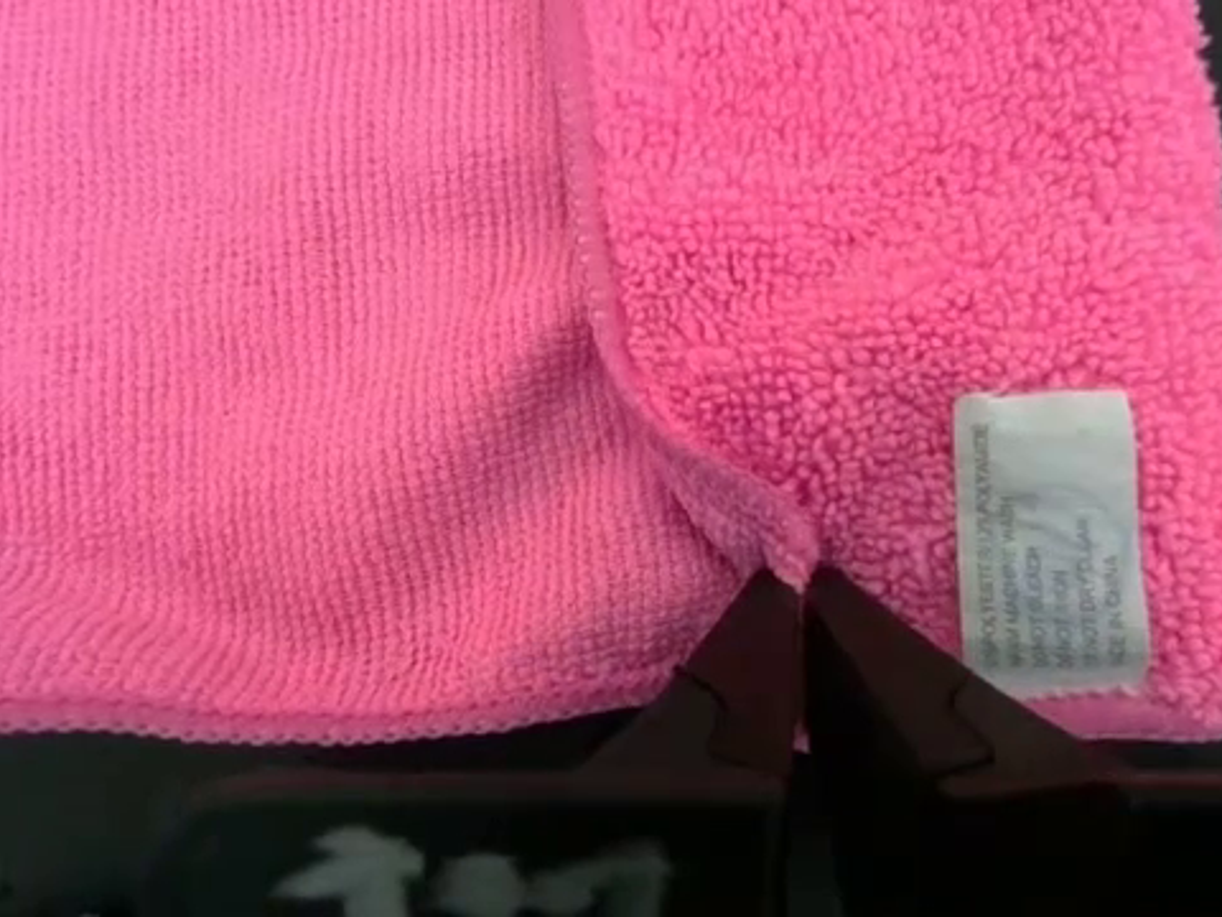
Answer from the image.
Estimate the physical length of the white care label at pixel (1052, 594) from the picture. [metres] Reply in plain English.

Measured along its longest side, the white care label at pixel (1052, 594) is about 0.038 m.

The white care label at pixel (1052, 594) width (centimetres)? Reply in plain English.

For the white care label at pixel (1052, 594), the width is 2.3 cm.

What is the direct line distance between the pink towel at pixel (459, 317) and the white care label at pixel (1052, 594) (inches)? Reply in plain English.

The pink towel at pixel (459, 317) and the white care label at pixel (1052, 594) sit about 3.5 in from each other.

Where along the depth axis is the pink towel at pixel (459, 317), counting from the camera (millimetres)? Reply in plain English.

The estimated depth of the pink towel at pixel (459, 317) from the camera is 117 mm.

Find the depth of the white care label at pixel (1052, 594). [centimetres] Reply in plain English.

From the lens, the white care label at pixel (1052, 594) is about 10.6 cm away.

